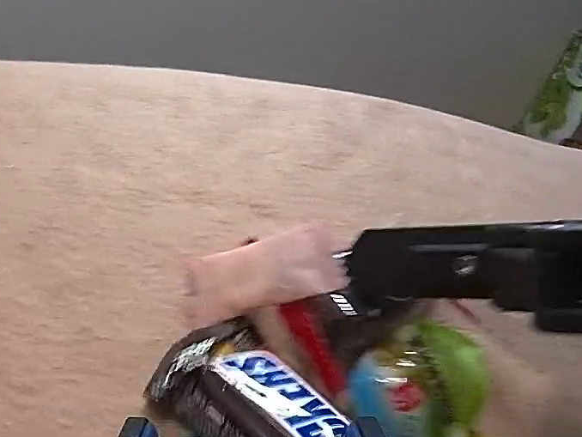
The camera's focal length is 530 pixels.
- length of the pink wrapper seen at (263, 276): 5.0 centimeters
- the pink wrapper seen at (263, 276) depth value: 15.2 centimeters
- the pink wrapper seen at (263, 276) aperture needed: 2.1 centimeters
